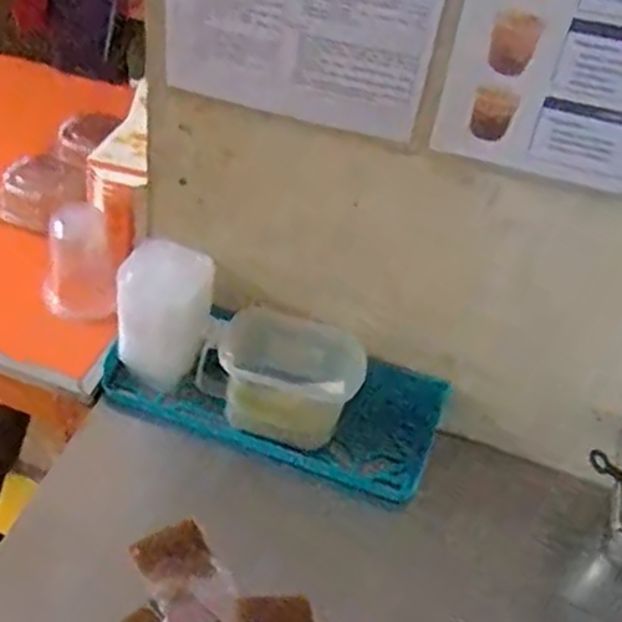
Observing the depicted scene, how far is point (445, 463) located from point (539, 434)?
0.09 metres

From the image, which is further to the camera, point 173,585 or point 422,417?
point 422,417

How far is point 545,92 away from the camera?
1.957 ft

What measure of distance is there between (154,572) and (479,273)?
0.37m

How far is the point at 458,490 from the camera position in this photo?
810mm

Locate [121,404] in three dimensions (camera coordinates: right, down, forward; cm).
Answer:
(-19.6, 9.7, 83.1)

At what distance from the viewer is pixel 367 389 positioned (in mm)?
798

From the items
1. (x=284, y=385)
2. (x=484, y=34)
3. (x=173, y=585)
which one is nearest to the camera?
(x=484, y=34)

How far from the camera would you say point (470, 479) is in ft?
2.66

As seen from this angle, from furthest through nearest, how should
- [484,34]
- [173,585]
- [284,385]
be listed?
[284,385] > [173,585] > [484,34]

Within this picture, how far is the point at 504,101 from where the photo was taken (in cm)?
60.8

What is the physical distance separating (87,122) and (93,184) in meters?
0.23

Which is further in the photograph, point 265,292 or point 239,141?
point 265,292

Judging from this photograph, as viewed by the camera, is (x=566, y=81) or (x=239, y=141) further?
(x=239, y=141)

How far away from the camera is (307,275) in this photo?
77.0 cm

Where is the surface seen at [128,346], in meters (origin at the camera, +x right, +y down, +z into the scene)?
(-0.182, 0.035, 0.800)

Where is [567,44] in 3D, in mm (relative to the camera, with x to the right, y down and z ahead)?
(170, -178, 572)

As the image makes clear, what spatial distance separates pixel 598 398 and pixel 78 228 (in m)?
0.53

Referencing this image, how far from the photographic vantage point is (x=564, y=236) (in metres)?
0.67

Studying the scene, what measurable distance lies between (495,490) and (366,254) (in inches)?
10.44

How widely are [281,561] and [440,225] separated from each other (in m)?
0.37

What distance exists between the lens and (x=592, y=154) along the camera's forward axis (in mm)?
618

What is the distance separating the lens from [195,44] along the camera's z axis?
0.64m
